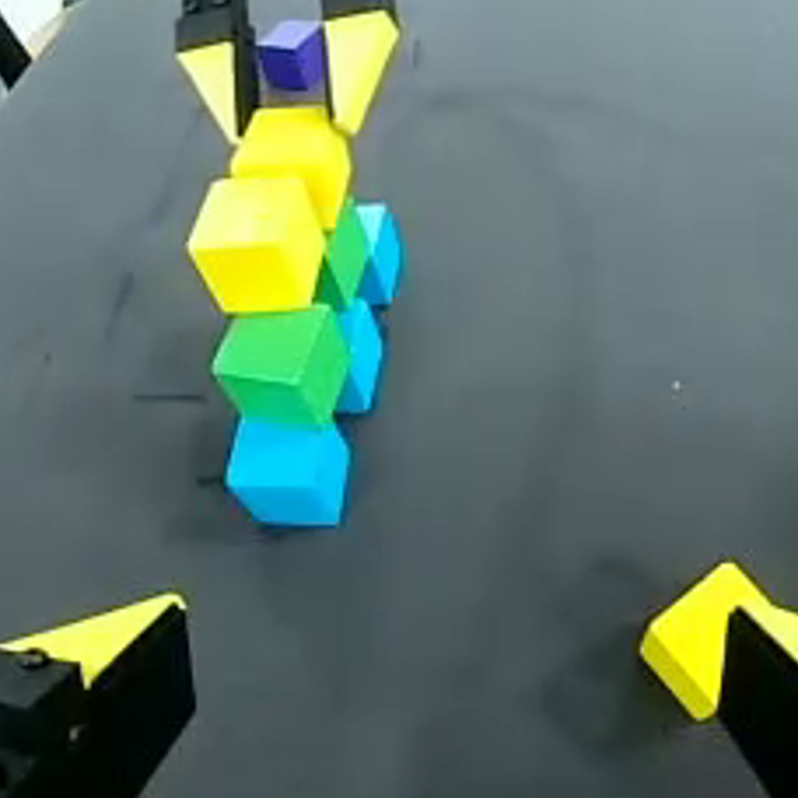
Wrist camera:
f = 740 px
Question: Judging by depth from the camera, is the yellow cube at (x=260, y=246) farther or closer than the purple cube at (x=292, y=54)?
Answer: closer

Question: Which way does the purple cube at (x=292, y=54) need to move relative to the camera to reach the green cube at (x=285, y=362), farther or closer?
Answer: closer

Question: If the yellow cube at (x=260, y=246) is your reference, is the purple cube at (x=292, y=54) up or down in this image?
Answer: up

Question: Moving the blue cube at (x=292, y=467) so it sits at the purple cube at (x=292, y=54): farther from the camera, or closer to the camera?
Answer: farther

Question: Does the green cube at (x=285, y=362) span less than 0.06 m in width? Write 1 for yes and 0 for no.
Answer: 1

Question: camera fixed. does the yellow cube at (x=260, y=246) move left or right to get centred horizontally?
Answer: right

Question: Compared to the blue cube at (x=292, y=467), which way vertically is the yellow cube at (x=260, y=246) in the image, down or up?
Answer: up

